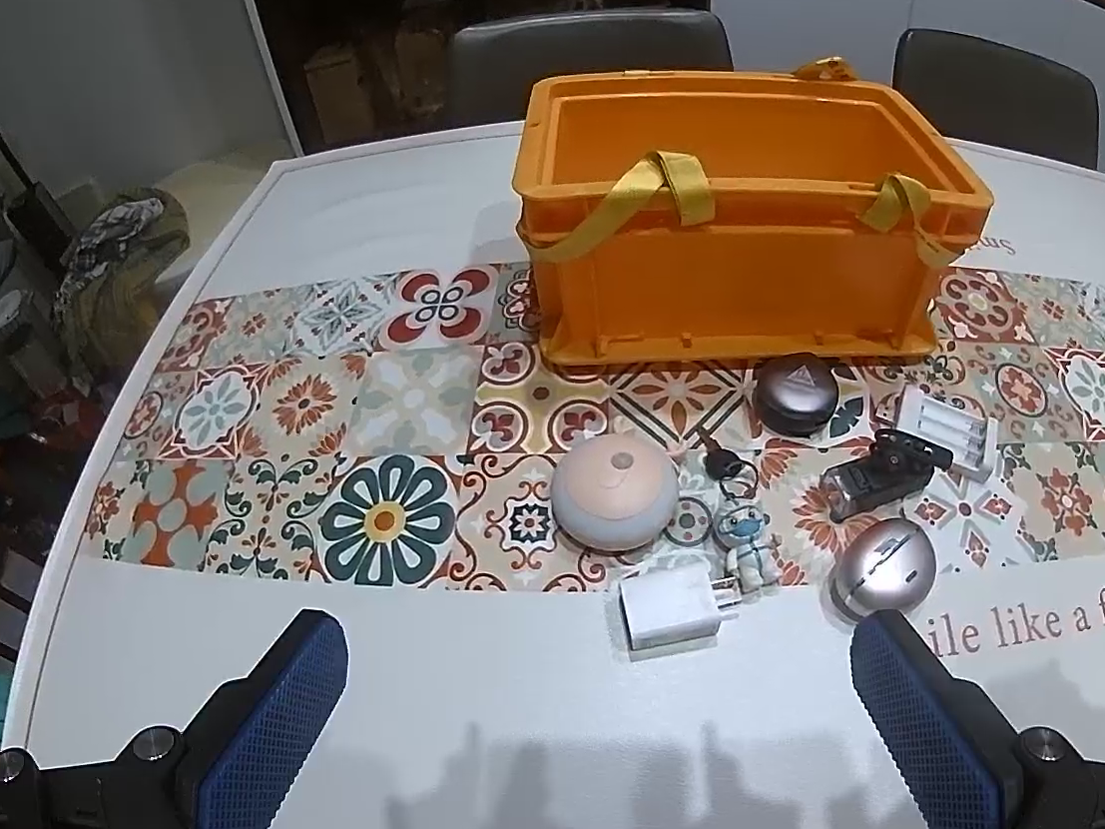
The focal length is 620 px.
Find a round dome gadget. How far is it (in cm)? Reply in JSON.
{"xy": [614, 491], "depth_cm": 33.1}
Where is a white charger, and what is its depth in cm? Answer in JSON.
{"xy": [667, 609], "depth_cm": 29.9}
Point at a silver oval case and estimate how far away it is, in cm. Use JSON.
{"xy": [882, 569], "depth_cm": 29.5}
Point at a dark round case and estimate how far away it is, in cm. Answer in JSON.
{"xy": [793, 394], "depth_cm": 37.1}
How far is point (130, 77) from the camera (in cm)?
110.5
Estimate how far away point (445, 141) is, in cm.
67.2
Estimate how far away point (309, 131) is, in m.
1.11
